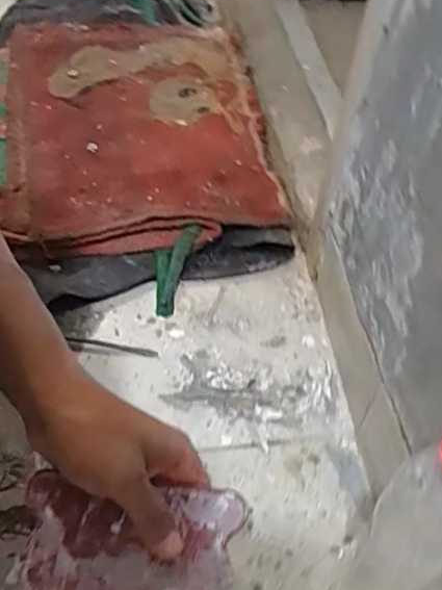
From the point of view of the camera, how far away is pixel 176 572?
0.345 metres

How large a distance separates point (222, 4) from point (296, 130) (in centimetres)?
32.5

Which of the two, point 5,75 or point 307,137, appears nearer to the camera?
point 307,137

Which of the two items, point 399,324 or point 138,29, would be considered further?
point 138,29

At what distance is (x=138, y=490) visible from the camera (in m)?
0.327

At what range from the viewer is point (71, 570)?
346 millimetres

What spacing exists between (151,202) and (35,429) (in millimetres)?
351

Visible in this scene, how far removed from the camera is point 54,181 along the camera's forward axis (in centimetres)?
67.7

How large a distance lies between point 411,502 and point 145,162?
0.511m

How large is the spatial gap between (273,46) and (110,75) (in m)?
0.216

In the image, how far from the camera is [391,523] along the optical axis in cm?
31.2

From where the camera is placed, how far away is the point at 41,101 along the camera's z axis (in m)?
0.752

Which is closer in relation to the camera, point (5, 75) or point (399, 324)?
point (399, 324)

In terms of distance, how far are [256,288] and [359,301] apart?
0.153m

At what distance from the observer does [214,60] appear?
82.9 centimetres

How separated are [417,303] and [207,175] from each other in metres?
0.354

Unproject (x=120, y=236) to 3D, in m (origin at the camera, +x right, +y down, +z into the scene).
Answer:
(-0.101, -0.057, 0.615)

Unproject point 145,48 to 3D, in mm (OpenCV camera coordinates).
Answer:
(-98, -316, 826)

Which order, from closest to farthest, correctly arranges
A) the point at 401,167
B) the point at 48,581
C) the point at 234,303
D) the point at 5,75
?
the point at 48,581
the point at 401,167
the point at 234,303
the point at 5,75

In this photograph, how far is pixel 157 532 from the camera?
1.103 feet

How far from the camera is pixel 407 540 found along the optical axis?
0.305 meters

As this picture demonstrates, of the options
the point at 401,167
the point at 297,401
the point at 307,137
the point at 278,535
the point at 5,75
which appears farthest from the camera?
the point at 5,75

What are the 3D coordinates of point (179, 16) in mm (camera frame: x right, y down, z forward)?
(-59, -392, 913)
